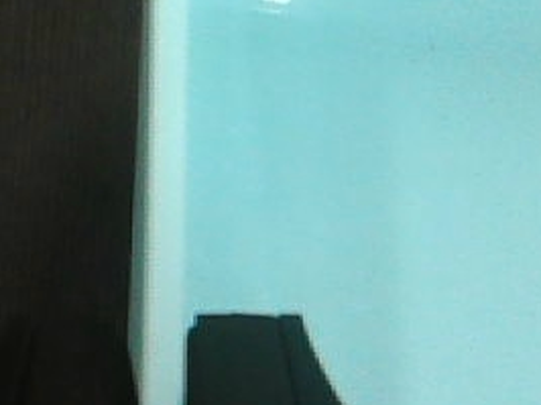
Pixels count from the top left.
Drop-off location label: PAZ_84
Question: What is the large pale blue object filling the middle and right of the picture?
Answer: a bin or tray

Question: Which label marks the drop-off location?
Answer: PAZ_84

Question: Measured from the camera, is the spot at pixel [206, 194] farther than the bin wall located at [165, 60]?
Answer: Yep.

Question: dist the bin wall located at [165, 60] to the spot at pixel [363, 186]?
Answer: About 112 mm.

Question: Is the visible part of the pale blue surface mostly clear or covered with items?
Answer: It is mostly clear.

Question: how far is it the spot at pixel [485, 110] to the spot at pixel [251, 304]
Answer: About 65 mm.

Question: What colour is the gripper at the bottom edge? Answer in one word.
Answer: Black

